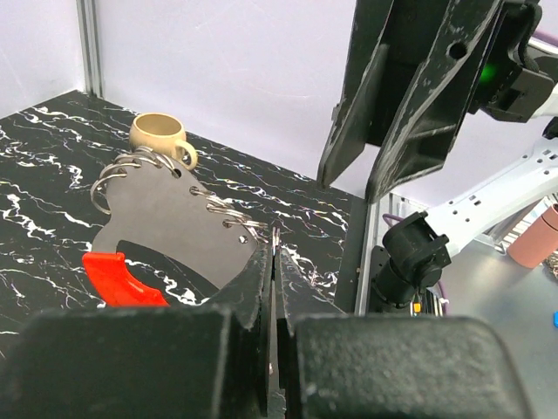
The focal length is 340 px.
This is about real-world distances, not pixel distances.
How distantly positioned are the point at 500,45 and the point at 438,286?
0.460 metres

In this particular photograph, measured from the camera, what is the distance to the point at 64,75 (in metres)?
0.764

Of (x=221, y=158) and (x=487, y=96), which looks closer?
(x=487, y=96)

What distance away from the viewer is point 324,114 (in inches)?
28.72

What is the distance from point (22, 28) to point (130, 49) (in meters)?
0.199

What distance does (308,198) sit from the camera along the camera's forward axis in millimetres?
713

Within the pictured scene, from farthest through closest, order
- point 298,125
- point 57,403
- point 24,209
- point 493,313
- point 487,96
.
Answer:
point 298,125, point 493,313, point 24,209, point 487,96, point 57,403

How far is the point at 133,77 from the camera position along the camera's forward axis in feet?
2.642

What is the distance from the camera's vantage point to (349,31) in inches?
24.72

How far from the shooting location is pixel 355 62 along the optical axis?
173mm

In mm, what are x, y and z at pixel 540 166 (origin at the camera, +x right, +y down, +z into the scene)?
(331, -59, 426)

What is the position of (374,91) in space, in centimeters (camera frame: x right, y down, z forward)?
(5.3, -6.8, 19.1)

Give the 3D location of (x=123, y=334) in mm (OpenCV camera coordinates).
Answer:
(-14, 11, 31)

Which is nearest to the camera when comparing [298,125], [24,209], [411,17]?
[411,17]

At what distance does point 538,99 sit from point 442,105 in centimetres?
14.8

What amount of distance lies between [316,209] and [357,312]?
23.7 centimetres

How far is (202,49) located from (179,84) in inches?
4.14

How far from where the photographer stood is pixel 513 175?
0.438 m

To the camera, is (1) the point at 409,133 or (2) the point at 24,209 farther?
(2) the point at 24,209

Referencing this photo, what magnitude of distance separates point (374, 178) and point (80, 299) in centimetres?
42.5

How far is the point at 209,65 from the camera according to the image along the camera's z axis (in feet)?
2.422

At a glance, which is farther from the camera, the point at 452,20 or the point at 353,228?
the point at 353,228

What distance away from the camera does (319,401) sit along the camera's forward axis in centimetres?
2.8
